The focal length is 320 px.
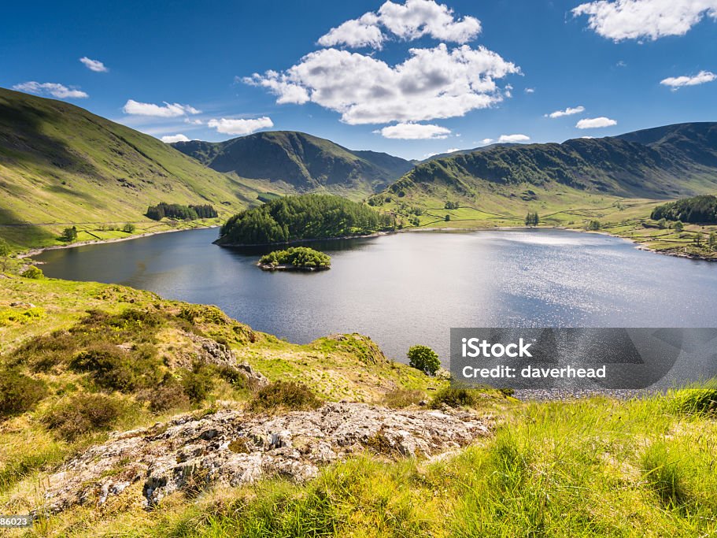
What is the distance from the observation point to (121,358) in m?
17.5

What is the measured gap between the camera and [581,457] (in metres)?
3.35

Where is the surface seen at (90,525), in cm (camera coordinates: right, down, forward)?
(-411, 396, 511)

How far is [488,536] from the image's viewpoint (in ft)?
7.92

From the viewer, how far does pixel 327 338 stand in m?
40.0

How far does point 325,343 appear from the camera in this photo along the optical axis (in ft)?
123

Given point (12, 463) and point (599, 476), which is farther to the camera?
point (12, 463)

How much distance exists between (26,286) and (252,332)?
23177 mm

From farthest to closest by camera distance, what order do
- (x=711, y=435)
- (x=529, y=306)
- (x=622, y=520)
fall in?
(x=529, y=306) > (x=711, y=435) > (x=622, y=520)

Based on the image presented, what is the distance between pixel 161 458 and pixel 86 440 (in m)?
5.49

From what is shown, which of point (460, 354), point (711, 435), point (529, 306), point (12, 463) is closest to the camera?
point (711, 435)

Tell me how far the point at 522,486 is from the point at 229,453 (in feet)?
20.3

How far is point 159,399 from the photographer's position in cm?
1588

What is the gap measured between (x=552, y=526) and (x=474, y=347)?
2137 inches

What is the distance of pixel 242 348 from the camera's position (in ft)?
98.0

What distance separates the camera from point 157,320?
24.6 meters

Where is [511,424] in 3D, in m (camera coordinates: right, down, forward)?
(2.04, 2.09, 4.18)

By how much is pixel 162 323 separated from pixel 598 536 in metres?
27.7

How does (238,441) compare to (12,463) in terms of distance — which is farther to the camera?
(12,463)

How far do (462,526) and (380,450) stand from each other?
14.5ft

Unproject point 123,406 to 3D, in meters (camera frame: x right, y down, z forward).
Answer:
(-10.18, 6.05, 14.46)

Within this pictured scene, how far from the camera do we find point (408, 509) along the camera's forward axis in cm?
332

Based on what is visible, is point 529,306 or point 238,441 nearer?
point 238,441
